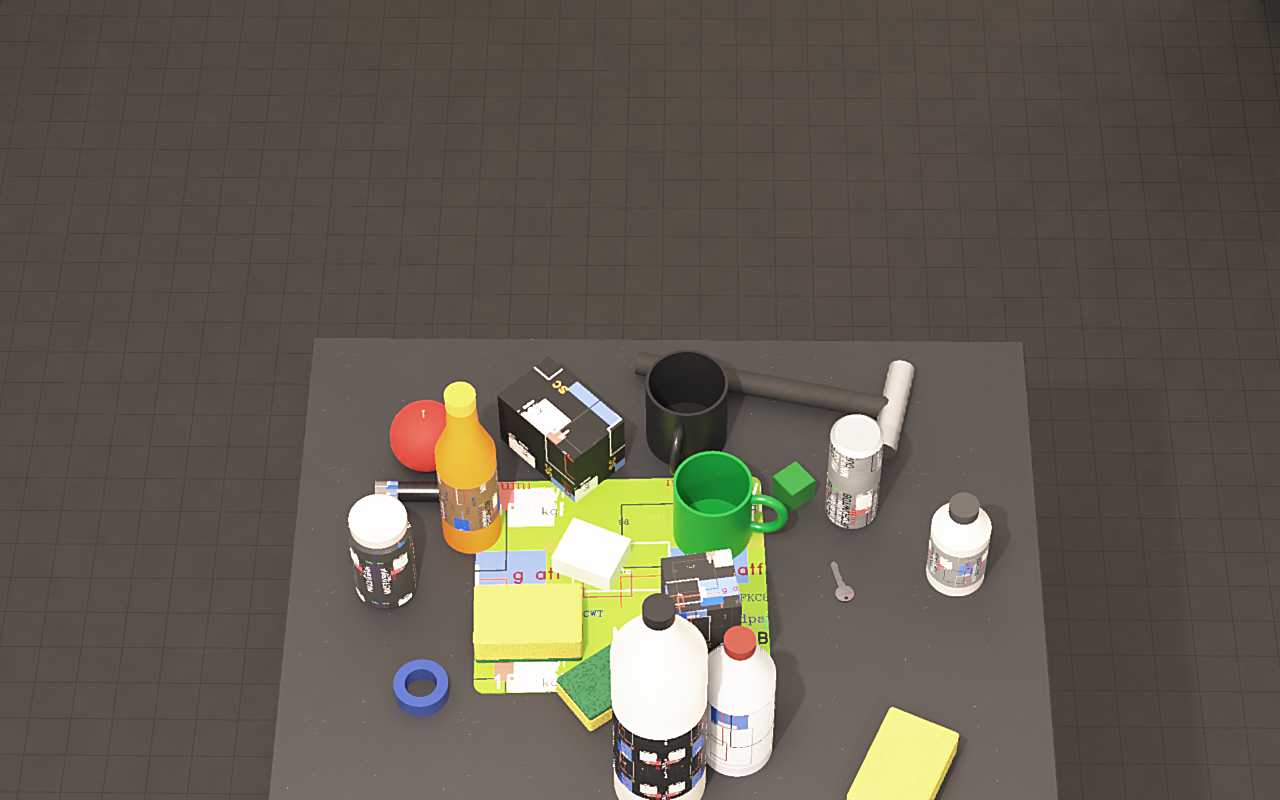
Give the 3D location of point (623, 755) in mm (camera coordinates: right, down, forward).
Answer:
(-15, 331, 2808)

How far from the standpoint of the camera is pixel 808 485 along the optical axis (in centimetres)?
307.3

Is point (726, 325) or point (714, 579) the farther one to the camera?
point (726, 325)

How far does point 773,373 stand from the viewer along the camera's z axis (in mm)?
3194

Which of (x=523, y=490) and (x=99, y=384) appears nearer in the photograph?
(x=523, y=490)

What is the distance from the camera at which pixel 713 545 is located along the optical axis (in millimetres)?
3023

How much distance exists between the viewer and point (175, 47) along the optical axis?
4.612m

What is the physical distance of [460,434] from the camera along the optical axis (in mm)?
2918

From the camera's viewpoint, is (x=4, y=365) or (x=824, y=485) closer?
(x=824, y=485)

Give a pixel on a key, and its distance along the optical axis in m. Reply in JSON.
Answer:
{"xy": [841, 588], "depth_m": 3.030}

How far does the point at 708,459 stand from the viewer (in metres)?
3.035

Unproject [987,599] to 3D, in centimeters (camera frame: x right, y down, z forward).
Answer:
(34.9, 20.0, 302.4)

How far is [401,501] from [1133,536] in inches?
52.54

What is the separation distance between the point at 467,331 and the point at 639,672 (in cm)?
165.0

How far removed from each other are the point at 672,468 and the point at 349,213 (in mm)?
1469

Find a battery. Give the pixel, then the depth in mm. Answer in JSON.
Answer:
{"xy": [409, 490], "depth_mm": 3085}

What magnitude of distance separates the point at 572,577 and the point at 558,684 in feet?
0.450

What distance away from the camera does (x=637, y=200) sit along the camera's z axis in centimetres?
442.3

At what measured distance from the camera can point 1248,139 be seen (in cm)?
448.3
